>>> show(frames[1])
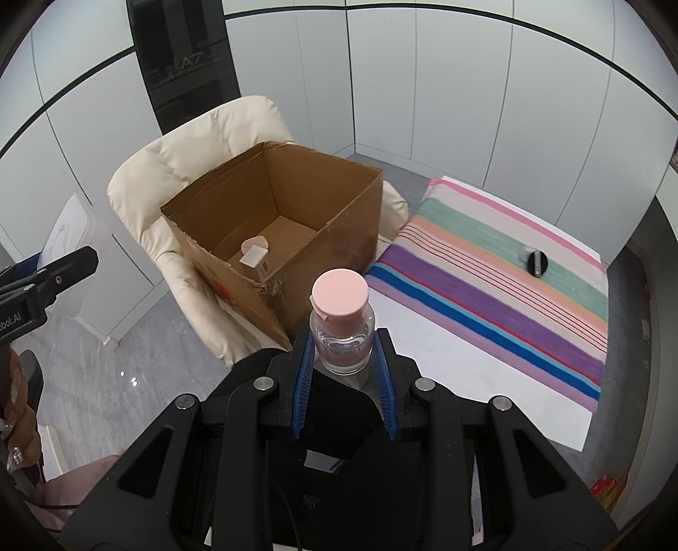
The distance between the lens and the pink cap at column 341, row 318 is 9 cm.
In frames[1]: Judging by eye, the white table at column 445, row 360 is 37 cm from the camera.
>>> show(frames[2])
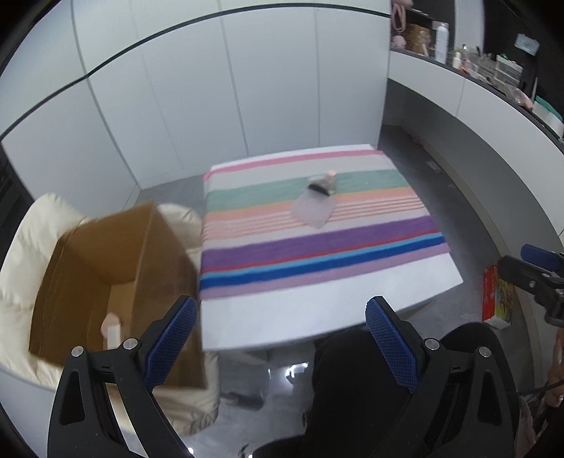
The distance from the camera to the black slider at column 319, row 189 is 48 cm.
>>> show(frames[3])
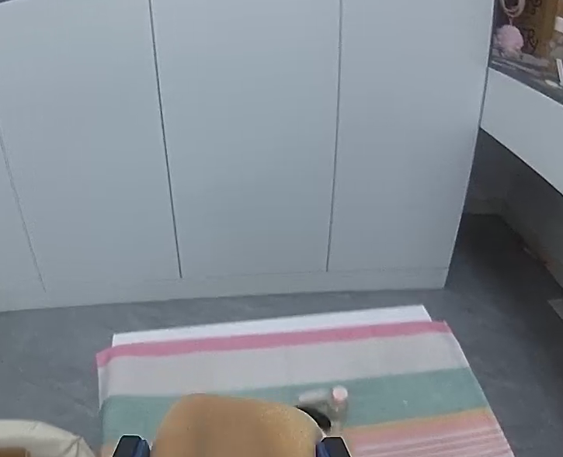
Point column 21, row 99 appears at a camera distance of 113 cm.
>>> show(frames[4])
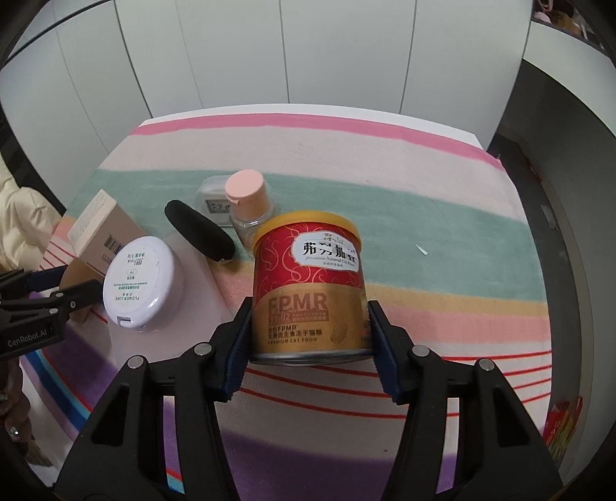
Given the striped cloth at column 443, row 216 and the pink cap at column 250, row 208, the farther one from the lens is the striped cloth.
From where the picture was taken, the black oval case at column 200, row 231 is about 12 cm away.
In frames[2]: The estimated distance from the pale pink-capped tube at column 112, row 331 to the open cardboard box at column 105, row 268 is 16 cm.
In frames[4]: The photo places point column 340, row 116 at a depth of 25 cm.
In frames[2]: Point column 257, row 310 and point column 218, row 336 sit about 8 cm from each other.
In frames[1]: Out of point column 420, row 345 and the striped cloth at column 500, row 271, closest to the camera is point column 420, row 345.
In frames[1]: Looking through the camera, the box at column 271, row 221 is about 65 cm away.
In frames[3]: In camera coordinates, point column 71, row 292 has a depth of 147 cm.
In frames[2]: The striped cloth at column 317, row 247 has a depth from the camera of 43 cm.
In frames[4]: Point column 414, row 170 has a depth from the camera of 20 cm.
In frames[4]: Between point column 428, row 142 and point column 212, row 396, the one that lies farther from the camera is point column 428, row 142.
